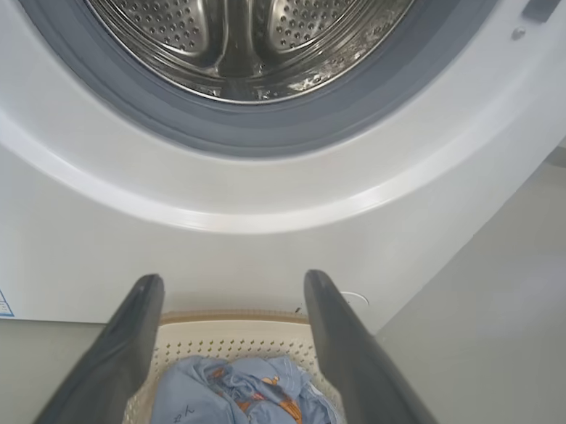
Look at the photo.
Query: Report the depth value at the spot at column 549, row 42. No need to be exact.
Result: 270 millimeters.
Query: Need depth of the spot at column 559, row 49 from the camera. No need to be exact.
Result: 271 millimeters from the camera.
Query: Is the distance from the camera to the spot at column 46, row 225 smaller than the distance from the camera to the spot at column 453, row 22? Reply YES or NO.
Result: NO
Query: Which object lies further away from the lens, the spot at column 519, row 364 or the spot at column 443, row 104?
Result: The spot at column 519, row 364 is the more distant one.
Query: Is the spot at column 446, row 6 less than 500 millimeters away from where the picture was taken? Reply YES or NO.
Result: YES
